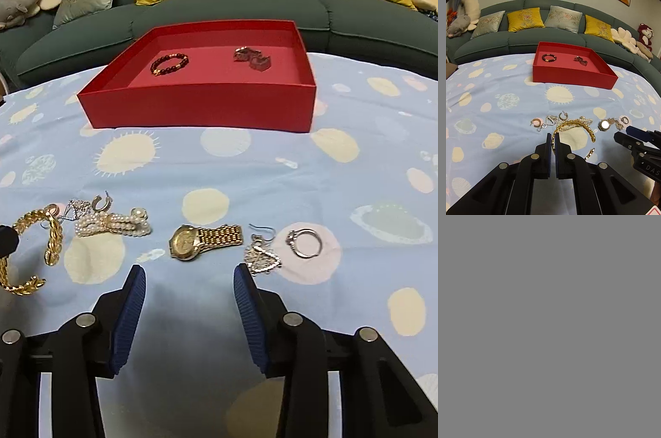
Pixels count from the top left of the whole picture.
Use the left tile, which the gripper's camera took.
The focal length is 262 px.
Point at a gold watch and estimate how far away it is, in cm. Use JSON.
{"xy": [203, 239], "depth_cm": 16.3}
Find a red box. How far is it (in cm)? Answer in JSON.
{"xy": [200, 105], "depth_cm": 22.8}
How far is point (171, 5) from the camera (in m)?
0.789
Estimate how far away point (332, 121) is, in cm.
22.4
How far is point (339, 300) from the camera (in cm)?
12.9
